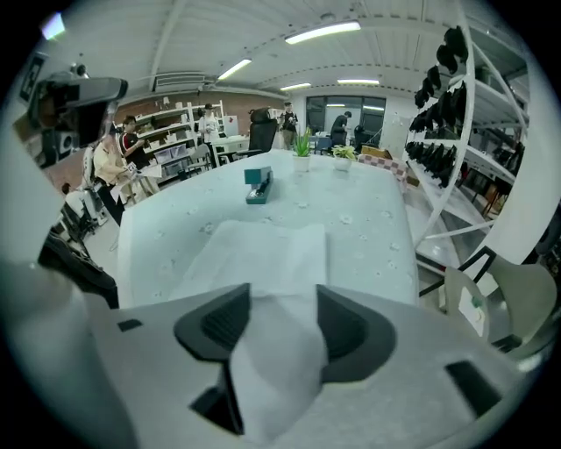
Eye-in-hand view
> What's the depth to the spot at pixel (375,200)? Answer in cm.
24.9cm
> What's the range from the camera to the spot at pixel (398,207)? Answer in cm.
22.7cm
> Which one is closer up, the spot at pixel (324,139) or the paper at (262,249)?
the paper at (262,249)
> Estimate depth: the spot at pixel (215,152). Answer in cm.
225.8cm
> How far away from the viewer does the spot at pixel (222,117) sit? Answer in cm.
335.5cm
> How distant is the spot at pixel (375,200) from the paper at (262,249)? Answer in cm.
25.6cm
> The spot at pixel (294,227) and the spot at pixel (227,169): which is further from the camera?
the spot at pixel (227,169)
